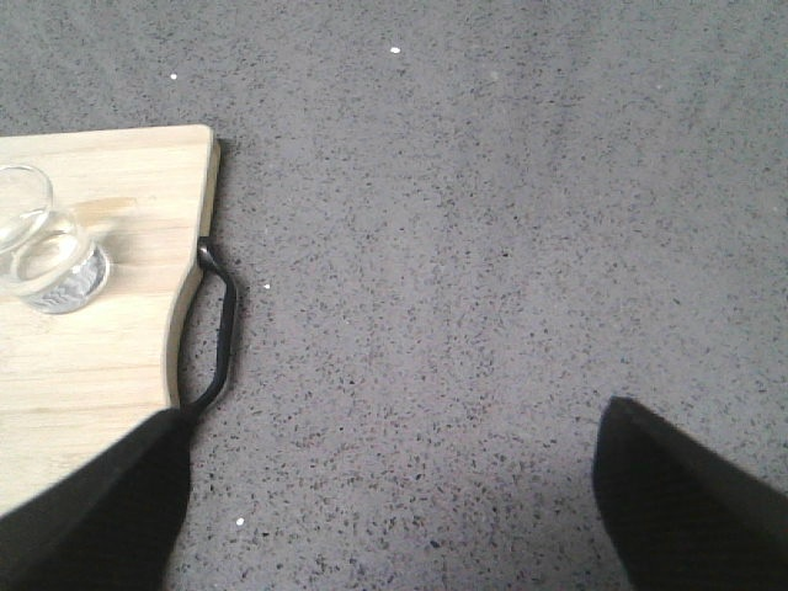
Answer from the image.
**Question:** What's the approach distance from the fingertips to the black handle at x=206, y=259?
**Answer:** ~0.208 metres

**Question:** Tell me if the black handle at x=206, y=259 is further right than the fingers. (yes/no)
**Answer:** no

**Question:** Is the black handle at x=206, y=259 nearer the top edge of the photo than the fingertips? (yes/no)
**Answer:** yes

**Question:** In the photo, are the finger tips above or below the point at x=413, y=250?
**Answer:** below

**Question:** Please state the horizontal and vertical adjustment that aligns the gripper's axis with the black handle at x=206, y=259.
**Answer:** left 0.100 metres, down 0.030 metres

